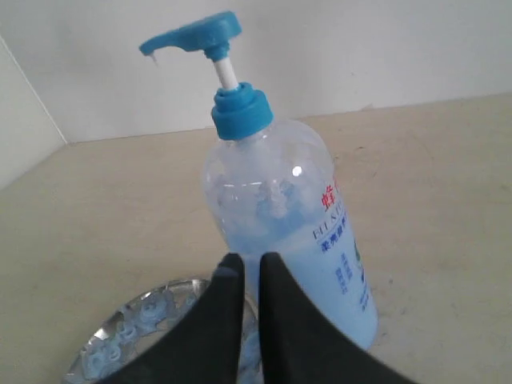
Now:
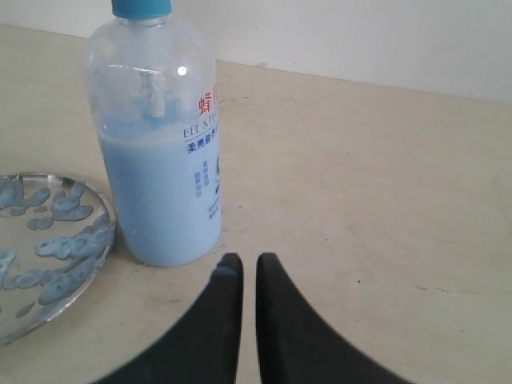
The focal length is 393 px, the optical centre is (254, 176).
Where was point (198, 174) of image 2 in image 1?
[338, 270]
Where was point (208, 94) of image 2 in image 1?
[329, 187]
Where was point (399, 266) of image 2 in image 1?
out of view
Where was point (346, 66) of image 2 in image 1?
[466, 81]
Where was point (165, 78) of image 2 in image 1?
[282, 188]
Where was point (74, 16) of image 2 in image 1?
[183, 115]
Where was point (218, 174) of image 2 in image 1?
[358, 260]
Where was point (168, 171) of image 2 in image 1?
[306, 277]
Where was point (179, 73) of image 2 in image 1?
[294, 174]
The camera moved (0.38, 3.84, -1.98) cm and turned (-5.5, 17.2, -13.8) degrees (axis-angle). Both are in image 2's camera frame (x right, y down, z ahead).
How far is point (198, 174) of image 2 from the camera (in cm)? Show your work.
Match in image 1: (338, 270)
Lens distortion: small
Without the rotation = (338, 270) rotated by (5.5, -17.2, 13.8) degrees = (200, 233)
Disparity in y = 233 - 174 = 59 px
Pixels from centre = 233 - 176 = 57 px
Depth = (focal length × move down - pixels from centre × move ahead) / disparity = (393 × 3.84 - 57 × (-1.98)) / 59 = (1509.12 - (-112.86)) / 59 = 1621.98 / 59 = 27.5 cm
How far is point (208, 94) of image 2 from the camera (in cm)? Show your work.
Match in image 1: (329, 187)
Lens distortion: small
Without the rotation = (329, 187) rotated by (5.5, -17.2, 13.8) degrees = (211, 153)
Disparity in y = 153 - 94 = 59 px
Pixels from centre = 153 - 176 = -23 px
Depth = (focal length × move down - pixels from centre × move ahead) / disparity = (393 × 3.84 - (-23) × (-1.98)) / 59 = (1509.12 - 45.54) / 59 = 1463.58 / 59 = 24.8 cm
